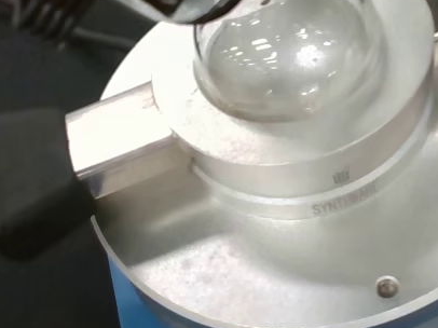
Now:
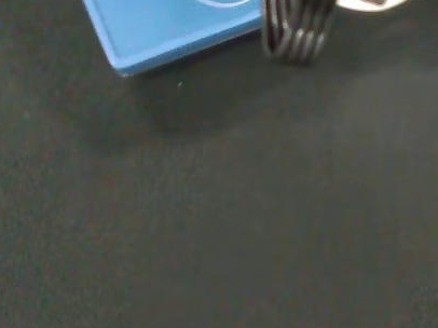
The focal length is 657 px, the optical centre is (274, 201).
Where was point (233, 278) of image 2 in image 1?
out of view
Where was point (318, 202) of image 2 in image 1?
out of view
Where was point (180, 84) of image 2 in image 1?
out of view
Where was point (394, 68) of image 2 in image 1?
out of view
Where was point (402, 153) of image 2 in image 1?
out of view
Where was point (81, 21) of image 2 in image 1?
out of view
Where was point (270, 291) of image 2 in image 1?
out of view
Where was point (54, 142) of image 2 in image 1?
out of view
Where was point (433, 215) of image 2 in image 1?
out of view
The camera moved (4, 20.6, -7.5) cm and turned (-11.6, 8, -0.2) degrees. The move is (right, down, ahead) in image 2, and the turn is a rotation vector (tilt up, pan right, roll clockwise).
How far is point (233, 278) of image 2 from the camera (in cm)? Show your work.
Match in image 1: out of view, so can't triangulate
Depth by eye ≈ 26.0 cm
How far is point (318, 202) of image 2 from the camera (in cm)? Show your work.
Match in image 1: out of view, so can't triangulate
Depth by eye ≈ 26.8 cm
